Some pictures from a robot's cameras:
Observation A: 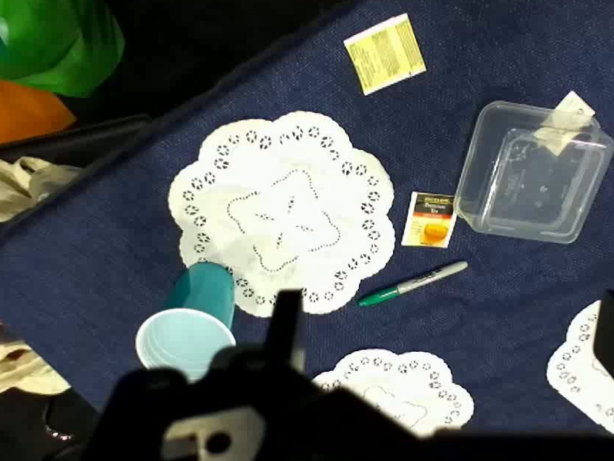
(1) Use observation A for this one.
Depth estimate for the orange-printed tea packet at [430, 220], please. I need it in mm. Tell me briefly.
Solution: The distance between the lens and the orange-printed tea packet at [430, 220] is 610 millimeters.
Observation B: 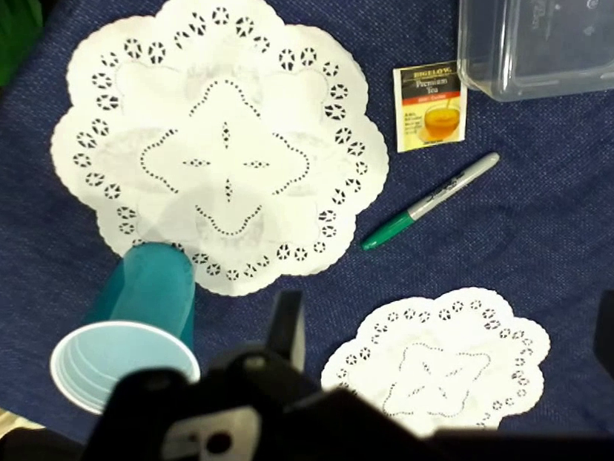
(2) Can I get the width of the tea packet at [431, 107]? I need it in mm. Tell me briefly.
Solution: The tea packet at [431, 107] has a width of 56 millimeters.
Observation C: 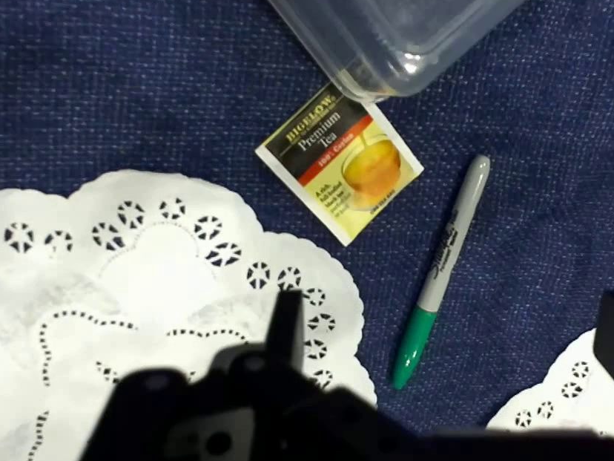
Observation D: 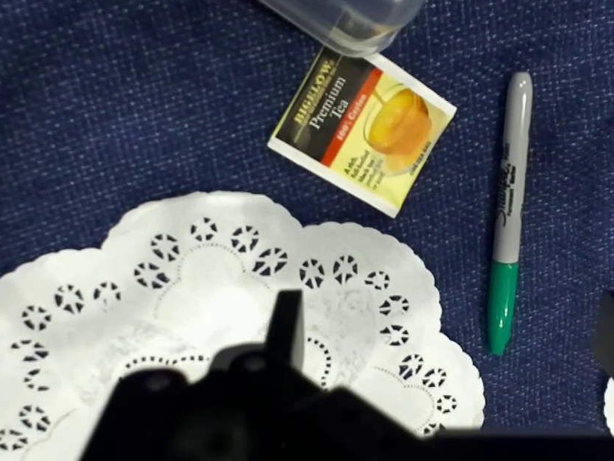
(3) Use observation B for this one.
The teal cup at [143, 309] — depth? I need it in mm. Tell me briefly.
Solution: Measured from the camera, the teal cup at [143, 309] is 368 millimeters away.
